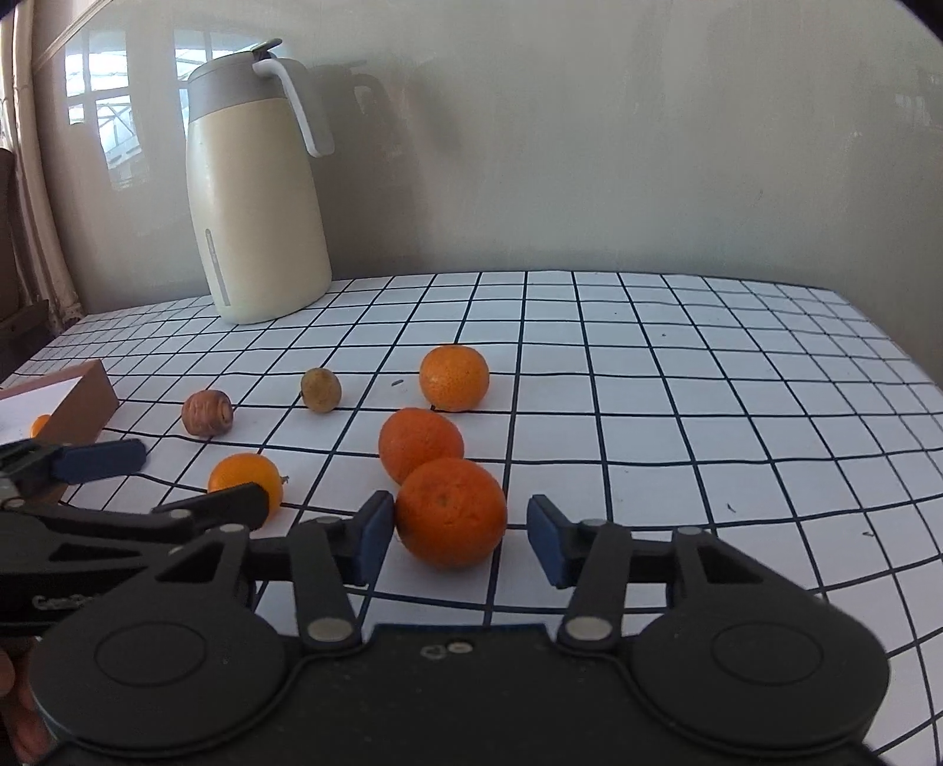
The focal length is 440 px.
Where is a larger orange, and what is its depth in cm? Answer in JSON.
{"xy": [449, 504], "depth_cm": 13.1}
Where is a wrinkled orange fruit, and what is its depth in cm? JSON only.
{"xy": [237, 469], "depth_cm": 17.8}
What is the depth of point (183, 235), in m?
0.504
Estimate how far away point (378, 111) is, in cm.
38.9
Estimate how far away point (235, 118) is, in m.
0.292
